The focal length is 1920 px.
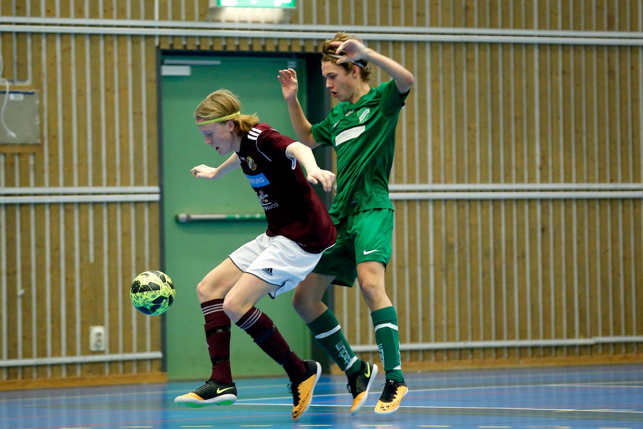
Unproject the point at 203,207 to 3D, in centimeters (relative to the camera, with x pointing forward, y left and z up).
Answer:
(1942, 119, 7)

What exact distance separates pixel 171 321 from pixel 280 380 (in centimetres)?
151

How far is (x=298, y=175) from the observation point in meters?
10.2

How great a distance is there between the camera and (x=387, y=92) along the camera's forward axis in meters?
10.4

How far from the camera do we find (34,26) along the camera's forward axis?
707 inches

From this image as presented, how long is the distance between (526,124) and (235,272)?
35.0ft

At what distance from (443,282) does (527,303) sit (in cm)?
105

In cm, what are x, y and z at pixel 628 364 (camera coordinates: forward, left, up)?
(2055, -327, -159)

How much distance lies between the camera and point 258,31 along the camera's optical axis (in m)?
19.3

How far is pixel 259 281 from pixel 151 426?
3.24ft

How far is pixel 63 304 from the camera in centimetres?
1799

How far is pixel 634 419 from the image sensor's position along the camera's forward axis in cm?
951

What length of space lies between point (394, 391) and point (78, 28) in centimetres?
897

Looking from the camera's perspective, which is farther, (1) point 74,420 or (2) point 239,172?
(2) point 239,172

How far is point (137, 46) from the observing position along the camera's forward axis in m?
18.6

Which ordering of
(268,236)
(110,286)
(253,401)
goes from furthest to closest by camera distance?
(110,286)
(253,401)
(268,236)

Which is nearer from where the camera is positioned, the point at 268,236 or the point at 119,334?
the point at 268,236

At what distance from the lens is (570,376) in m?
16.9

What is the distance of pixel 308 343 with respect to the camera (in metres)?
19.9

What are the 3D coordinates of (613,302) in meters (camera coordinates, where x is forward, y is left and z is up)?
(21.12, -3.20, -0.96)

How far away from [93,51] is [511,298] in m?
5.36

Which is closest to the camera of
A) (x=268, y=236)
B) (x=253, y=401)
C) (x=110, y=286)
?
(x=268, y=236)

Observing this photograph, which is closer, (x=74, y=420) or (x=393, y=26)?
(x=74, y=420)
